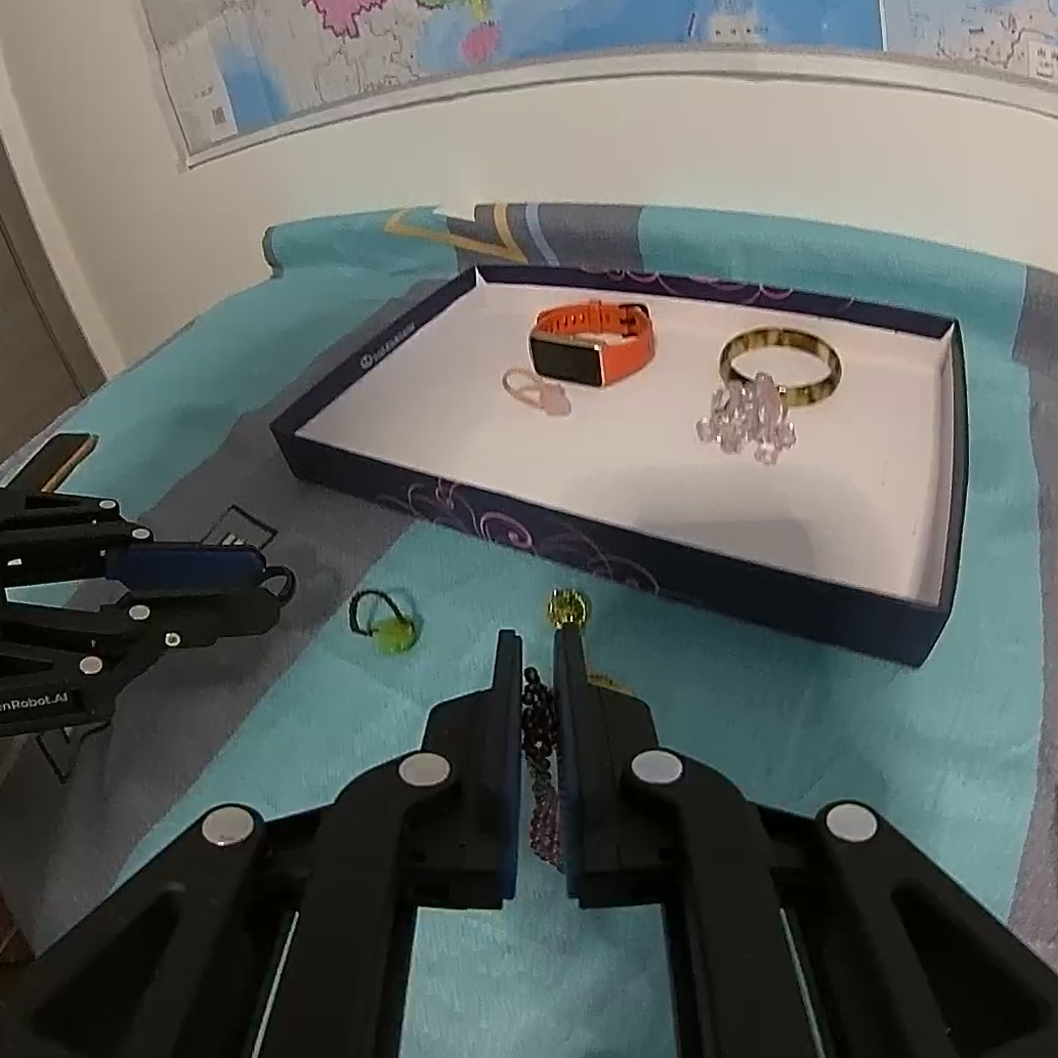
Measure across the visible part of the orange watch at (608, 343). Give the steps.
Actual size ≈ 6.4 cm
Opposite edges: (529, 343), (654, 343)
Size in pixels = 654 − 529 = 125 px
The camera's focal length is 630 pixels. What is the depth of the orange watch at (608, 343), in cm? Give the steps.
Depth = focal length × actual size ÷ size in pixels = 630 × 6.4 ÷ 125 = 32.3 cm
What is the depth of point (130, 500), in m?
0.326
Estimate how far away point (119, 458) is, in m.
0.369
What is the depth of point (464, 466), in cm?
28.4
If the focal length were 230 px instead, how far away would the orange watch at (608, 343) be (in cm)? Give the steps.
Depth = focal length × actual size ÷ size in pixels = 230 × 6.4 ÷ 125 = 11.8 cm
